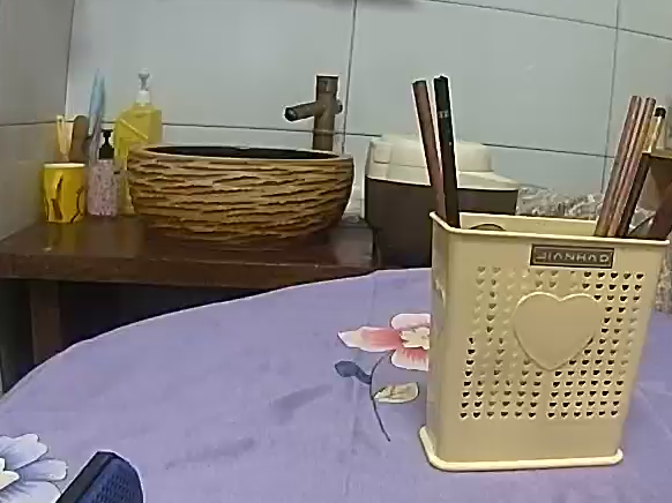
[request] Teleop here, how wide is the woven basin so I can set the jaws, in cm?
[reply] Around 14.2 cm.
[request] Can you estimate how long the woven basin is, in cm?
[reply] Around 34.3 cm.
[request] What distance is the woven basin from the camera at, in cm?
[reply] Around 98.9 cm.
[request] depth check: the cream perforated utensil holder near (537,307) vs the bronze tap, which is farther
[reply] The bronze tap.
